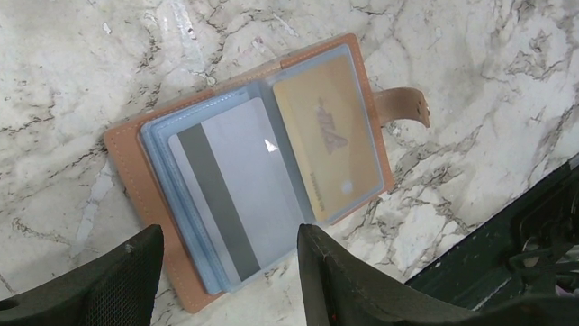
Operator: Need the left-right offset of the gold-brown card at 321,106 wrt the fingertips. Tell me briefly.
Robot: Best guess: 4.9 cm to the right.
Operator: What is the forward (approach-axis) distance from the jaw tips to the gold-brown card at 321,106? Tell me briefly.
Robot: 9.4 cm along the approach axis.
